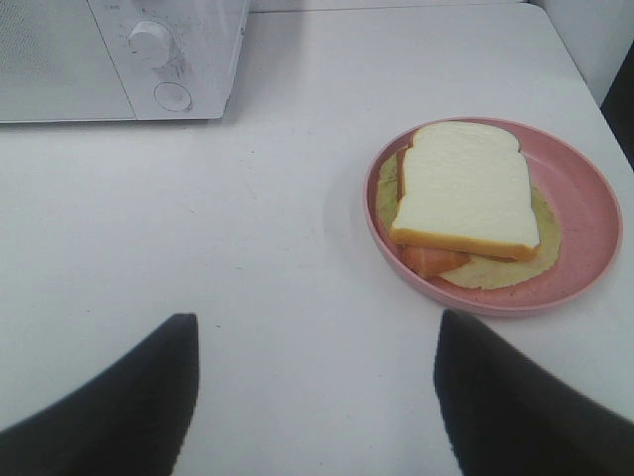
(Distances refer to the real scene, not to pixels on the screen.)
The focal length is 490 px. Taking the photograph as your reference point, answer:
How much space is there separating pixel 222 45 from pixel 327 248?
0.24 m

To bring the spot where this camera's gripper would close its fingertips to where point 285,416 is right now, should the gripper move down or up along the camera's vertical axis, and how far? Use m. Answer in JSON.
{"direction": "down", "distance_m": 0.103}

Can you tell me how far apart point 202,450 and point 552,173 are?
37.7 centimetres

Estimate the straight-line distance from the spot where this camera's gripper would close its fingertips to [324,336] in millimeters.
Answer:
264

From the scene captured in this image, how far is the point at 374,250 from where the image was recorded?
16.83 inches

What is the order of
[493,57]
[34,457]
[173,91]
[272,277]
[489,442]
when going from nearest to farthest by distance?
1. [34,457]
2. [489,442]
3. [272,277]
4. [173,91]
5. [493,57]

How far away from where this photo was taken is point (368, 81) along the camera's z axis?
1.907 feet

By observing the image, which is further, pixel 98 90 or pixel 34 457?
pixel 98 90

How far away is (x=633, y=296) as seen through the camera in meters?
0.39

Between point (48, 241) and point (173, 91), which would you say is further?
point (173, 91)

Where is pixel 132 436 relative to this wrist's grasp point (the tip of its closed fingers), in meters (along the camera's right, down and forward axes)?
(-0.030, 0.003, -0.040)

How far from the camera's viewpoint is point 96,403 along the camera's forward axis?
0.255 feet

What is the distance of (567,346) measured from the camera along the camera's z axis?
0.37m

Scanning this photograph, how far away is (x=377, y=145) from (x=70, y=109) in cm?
31.9

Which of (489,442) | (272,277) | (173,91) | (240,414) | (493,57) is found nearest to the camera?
(489,442)

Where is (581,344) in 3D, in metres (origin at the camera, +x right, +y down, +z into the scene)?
(0.194, 0.091, 0.367)

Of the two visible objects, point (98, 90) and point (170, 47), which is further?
point (98, 90)

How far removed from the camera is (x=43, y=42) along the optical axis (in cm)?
45.7

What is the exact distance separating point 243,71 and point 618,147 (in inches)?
16.39

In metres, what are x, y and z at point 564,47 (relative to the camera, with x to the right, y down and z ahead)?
(0.303, -0.213, 0.614)

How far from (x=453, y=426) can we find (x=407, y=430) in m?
0.24

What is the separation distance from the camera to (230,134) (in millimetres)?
530

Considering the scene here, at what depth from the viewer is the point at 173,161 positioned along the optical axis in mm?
506

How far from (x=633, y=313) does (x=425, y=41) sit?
0.40m

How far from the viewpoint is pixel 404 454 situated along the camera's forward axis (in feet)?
1.06

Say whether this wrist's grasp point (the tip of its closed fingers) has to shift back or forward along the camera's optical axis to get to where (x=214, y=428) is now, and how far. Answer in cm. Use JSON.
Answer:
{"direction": "forward", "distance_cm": 21.8}

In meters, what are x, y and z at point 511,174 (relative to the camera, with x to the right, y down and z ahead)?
(0.158, -0.038, 0.404)
